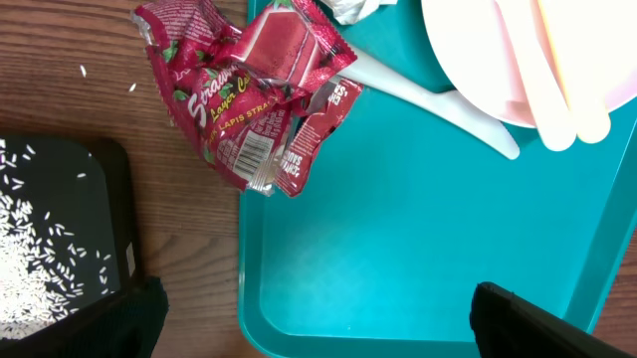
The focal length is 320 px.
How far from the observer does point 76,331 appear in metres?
0.062

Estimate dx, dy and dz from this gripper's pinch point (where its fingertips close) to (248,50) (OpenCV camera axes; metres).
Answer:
(-0.037, -0.102, 0.074)

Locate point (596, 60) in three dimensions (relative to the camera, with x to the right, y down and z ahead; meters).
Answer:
(0.185, -0.080, 0.214)

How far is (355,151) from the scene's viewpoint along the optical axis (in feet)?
0.766

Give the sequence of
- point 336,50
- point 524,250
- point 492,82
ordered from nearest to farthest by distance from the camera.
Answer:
point 336,50
point 492,82
point 524,250

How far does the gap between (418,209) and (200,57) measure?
18.3cm

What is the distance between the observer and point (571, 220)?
0.261 meters

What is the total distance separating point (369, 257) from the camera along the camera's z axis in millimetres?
259

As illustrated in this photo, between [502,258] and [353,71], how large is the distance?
0.643 ft

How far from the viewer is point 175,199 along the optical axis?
0.239 metres

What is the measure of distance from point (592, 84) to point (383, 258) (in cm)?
18.1

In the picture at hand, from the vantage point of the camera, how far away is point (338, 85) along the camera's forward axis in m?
0.211

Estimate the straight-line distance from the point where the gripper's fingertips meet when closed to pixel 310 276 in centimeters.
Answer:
17.2

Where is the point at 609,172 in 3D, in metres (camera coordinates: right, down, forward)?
(0.227, -0.006, 0.251)

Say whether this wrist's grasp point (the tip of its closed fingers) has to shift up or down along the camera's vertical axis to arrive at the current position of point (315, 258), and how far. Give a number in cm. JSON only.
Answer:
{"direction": "down", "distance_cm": 2.8}

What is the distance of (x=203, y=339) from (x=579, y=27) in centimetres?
36.2

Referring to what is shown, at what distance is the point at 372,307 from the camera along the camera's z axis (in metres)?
0.273

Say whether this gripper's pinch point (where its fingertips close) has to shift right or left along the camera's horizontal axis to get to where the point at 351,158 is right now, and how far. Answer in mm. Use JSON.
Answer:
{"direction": "right", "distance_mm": 24}

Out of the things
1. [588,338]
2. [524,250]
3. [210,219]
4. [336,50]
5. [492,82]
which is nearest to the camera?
[588,338]

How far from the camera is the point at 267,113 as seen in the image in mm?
212

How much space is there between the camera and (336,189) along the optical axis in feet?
0.792

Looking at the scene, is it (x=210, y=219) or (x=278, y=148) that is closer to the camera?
(x=278, y=148)

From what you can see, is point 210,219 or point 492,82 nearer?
point 492,82

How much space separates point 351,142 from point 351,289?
0.123 meters

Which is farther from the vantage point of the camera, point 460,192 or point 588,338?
point 460,192

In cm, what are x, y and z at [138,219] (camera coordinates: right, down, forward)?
(-13.6, 3.0, 24.1)

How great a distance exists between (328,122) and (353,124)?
0.021 meters
